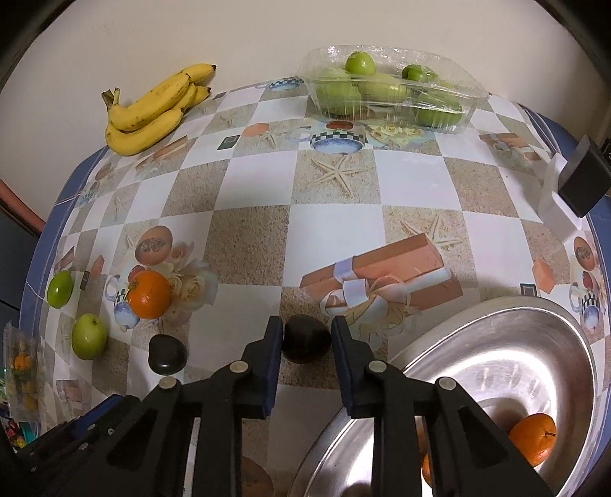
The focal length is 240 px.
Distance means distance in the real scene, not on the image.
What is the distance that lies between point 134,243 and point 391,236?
9.29 inches

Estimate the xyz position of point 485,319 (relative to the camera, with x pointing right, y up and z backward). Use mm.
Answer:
(91, -29, -90)

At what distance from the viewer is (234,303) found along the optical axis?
15.1cm

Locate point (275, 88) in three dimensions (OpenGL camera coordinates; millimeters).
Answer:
(-42, 253, -268)

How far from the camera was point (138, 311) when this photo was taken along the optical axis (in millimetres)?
135

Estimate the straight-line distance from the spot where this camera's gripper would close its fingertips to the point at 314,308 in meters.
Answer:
0.02

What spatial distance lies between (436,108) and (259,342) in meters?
0.24

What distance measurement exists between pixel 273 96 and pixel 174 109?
0.15 meters

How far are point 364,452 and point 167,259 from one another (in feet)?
0.66

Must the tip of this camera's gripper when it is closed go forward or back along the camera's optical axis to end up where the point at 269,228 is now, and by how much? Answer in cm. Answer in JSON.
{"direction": "forward", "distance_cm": 3.8}

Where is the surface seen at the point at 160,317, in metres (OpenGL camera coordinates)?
(-0.114, -0.043, -0.157)

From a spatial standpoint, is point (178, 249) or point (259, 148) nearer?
point (178, 249)

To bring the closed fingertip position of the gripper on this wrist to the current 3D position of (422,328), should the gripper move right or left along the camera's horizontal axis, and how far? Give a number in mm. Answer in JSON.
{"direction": "right", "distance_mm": 70}

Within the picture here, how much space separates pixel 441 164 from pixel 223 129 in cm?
24.2

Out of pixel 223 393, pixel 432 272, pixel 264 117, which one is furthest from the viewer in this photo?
pixel 264 117

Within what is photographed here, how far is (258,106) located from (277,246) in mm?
215

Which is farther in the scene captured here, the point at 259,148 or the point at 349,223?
the point at 259,148

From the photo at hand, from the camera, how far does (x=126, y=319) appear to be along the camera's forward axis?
0.532 feet

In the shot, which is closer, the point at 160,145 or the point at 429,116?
the point at 429,116

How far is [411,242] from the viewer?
146mm

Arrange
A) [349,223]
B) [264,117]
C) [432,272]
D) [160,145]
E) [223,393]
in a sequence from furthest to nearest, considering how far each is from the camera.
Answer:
1. [160,145]
2. [264,117]
3. [349,223]
4. [432,272]
5. [223,393]

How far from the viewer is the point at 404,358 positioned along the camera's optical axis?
9.2 cm

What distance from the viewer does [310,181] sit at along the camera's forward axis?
0.18 m

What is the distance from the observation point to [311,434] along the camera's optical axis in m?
0.11

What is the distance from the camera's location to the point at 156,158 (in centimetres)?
24.8

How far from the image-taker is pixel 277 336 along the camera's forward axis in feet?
0.33

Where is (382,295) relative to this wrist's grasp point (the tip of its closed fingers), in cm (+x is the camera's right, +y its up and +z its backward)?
(4.6, 1.7, -0.7)
